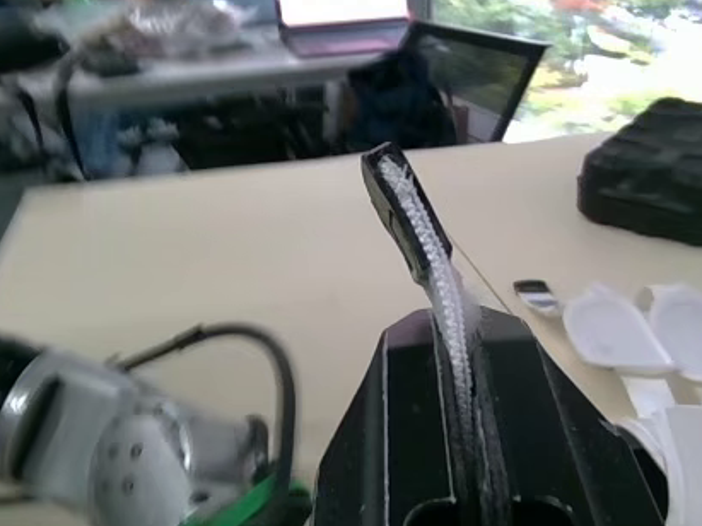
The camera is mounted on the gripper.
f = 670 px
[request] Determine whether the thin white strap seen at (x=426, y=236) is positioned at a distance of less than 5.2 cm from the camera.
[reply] no
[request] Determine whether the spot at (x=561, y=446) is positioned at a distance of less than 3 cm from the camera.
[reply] no
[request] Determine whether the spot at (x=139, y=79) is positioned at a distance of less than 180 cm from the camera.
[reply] yes
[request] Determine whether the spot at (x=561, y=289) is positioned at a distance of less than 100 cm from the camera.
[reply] yes
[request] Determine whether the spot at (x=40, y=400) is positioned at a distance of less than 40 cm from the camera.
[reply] yes
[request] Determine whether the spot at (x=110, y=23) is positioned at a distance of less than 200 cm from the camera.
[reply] yes
